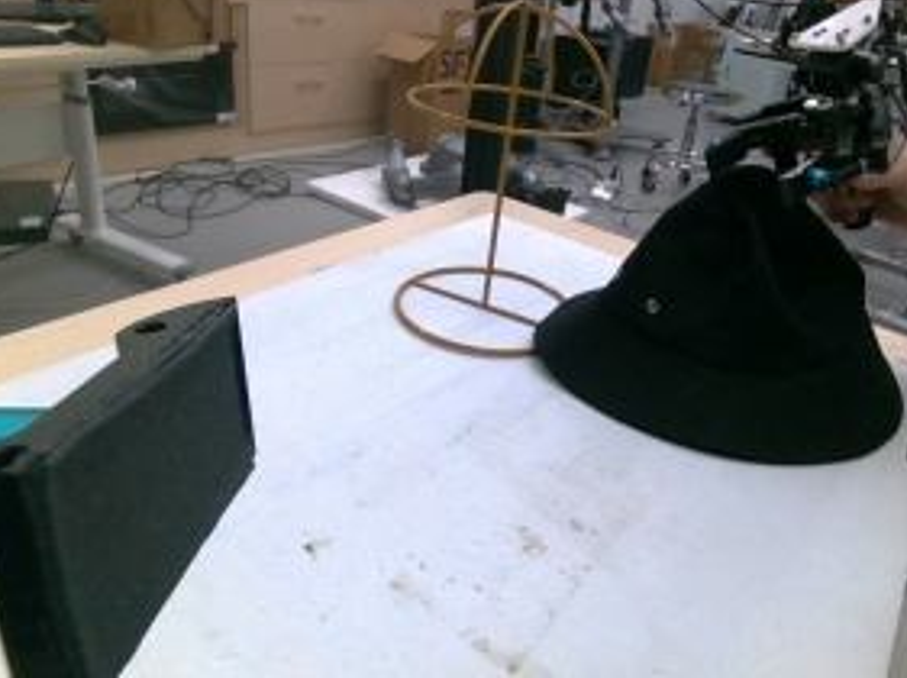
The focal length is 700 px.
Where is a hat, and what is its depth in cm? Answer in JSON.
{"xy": [721, 350], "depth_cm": 51.2}
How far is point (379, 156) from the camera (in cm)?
319.4
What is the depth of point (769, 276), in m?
0.499
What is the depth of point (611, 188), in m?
3.271
